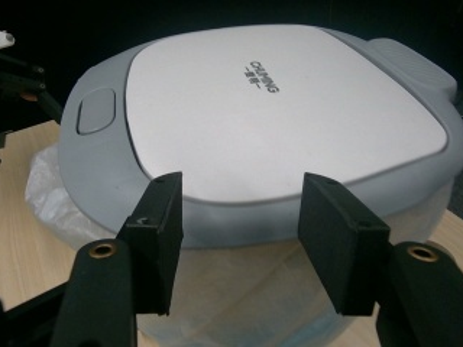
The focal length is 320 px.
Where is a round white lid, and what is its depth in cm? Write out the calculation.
Pixel: (261, 104)
Endpoints: (130, 131), (407, 91)
Span in pixels = √((407 − 130)² + (131 − 91)²) = 280 px
Actual span ≈ 14.9 cm
Depth = focal length × actual span ÷ span in pixels = 320 × 14.9 ÷ 280 = 17.0 cm
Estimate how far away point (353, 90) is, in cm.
17.1
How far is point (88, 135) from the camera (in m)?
0.158
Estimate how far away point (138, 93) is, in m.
0.178
